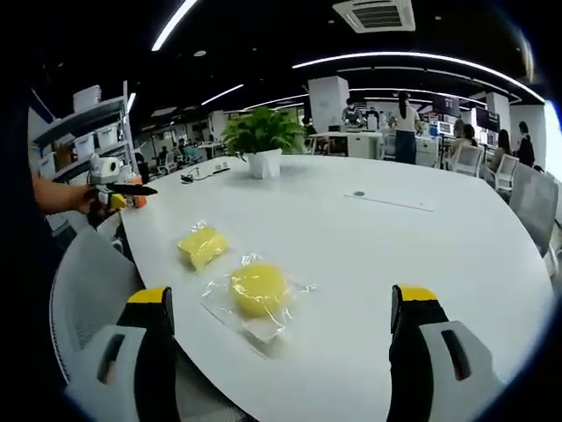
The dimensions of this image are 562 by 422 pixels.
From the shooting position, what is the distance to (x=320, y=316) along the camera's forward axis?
0.22 metres

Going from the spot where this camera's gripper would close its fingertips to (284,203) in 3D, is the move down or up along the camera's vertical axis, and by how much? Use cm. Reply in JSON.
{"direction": "up", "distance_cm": 6.8}

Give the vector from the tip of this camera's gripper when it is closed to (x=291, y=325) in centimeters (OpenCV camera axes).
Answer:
(0.0, 10.1, 8.2)

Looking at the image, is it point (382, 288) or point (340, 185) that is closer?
point (382, 288)

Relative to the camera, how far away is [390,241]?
0.33m

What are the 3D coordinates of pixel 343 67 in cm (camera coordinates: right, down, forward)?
(172.6, -395.6, 390.3)

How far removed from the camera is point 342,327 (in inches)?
7.64

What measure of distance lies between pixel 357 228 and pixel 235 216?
0.33m

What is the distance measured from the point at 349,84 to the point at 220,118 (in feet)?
15.33

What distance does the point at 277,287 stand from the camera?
235mm

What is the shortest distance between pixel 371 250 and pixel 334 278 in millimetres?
105

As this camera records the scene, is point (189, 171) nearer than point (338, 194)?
No

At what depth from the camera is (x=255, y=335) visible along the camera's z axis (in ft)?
0.65

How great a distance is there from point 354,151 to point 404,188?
8.982ft

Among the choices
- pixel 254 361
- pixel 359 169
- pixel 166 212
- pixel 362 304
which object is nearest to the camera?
pixel 254 361

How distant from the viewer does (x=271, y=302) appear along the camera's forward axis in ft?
0.73

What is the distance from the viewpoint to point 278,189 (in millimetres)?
693

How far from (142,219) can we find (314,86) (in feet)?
20.01

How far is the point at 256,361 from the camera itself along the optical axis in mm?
163

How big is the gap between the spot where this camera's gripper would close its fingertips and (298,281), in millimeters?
169

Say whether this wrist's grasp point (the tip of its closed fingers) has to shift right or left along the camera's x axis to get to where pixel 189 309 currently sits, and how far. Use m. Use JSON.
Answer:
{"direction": "left", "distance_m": 0.161}

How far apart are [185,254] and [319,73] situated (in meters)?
6.00

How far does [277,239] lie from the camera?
1.315 ft

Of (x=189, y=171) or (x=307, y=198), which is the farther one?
(x=189, y=171)

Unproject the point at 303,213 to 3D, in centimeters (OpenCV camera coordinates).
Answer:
(5.6, 1.5, 49.9)

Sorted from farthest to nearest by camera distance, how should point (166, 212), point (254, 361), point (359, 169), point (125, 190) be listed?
point (359, 169) > point (166, 212) > point (125, 190) > point (254, 361)

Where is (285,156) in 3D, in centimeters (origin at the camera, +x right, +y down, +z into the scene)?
(2.4, -36.3, 129.3)
